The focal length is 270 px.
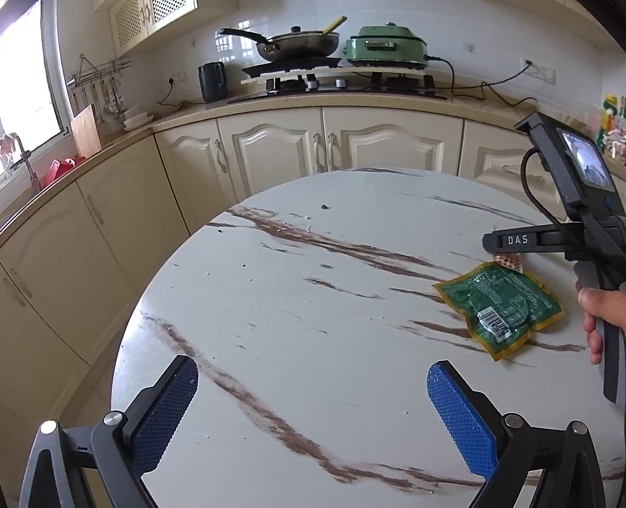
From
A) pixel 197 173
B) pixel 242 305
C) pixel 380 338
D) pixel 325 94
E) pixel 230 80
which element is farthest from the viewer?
pixel 230 80

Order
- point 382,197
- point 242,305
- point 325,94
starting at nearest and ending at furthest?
point 242,305 → point 382,197 → point 325,94

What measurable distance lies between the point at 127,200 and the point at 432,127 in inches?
48.76

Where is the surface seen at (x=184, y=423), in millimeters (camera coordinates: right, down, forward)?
(-103, 131, 187)

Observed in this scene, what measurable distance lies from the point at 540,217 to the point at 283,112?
82.9 centimetres

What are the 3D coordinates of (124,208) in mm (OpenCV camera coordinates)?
(-843, -226, 1105)

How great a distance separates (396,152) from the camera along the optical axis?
0.86 meters

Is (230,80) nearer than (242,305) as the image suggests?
No

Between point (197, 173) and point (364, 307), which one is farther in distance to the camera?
point (197, 173)

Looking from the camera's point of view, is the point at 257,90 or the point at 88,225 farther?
the point at 257,90

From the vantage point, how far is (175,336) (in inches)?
10.21

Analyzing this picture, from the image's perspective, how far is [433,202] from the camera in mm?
413

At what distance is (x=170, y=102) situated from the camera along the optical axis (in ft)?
5.52

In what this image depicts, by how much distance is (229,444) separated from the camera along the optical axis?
174mm

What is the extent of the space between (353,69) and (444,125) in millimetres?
360

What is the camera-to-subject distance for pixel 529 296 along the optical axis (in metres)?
0.24

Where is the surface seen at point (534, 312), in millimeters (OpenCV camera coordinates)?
(219, 51, 224)

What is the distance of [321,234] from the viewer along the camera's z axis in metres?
0.37

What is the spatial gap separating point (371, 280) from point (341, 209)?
155 millimetres

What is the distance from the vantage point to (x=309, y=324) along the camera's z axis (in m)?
0.26

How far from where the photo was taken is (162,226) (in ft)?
4.44

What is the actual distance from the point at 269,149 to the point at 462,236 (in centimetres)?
85.6

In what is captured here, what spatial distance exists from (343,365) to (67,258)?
1.18m
